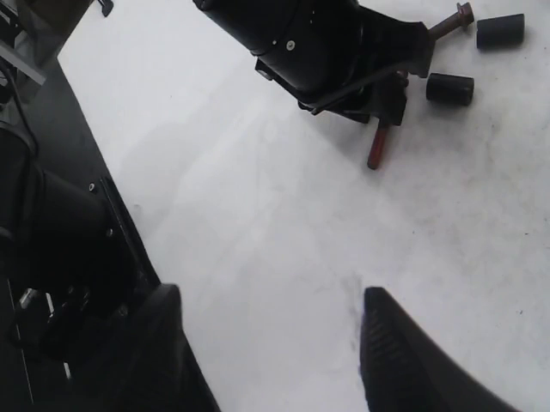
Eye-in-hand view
Prompt: Which one is less deep in the scene, the bolt located at (378,146) or the spot at pixel (168,175)?
Response: the bolt located at (378,146)

Prompt: Which one is less deep in the scene, the spot at pixel (489,220) or the spot at pixel (158,106)?
Response: the spot at pixel (489,220)

Prompt: Which one is less deep in the scene, the spot at pixel (94,280) or the spot at pixel (460,269)?
Response: the spot at pixel (460,269)

Prompt: Which one is less deep in the scene, the spot at pixel (412,327) or the spot at pixel (381,222)?
Response: the spot at pixel (412,327)

Prompt: Say how far the spot at pixel (381,222) is from the bolt located at (378,146).
Response: 5.9cm

